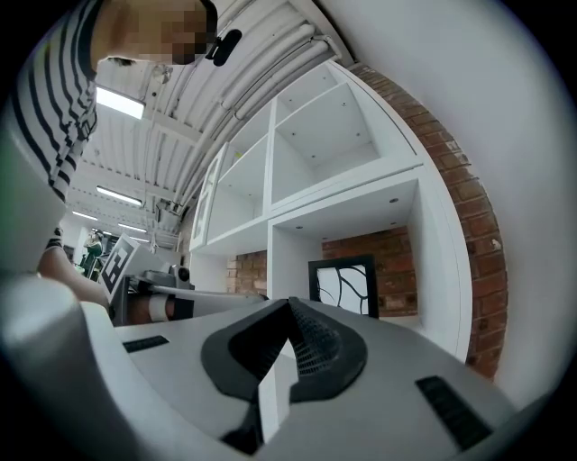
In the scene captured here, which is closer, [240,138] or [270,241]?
[270,241]

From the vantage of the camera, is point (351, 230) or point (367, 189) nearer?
point (367, 189)

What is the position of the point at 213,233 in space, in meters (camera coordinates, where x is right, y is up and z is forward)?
(-0.355, -0.018, 0.588)

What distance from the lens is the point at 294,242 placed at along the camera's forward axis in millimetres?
320

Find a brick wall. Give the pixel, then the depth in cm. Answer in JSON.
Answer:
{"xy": [397, 262], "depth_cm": 34.8}

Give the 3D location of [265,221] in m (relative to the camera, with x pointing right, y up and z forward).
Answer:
(-0.054, 0.020, 0.304)

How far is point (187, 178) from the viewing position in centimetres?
213.7

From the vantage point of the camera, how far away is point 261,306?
3.66 inches

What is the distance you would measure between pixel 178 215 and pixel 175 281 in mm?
4144

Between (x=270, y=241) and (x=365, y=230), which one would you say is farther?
(x=365, y=230)

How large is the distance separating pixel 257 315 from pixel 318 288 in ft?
0.565

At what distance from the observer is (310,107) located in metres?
0.314

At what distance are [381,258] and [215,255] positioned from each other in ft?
2.879

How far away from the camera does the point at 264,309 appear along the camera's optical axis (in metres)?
0.088

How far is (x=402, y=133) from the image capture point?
5.66 inches

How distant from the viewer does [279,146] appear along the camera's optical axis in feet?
1.227

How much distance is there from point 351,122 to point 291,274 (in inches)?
18.95

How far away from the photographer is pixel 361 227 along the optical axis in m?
0.300
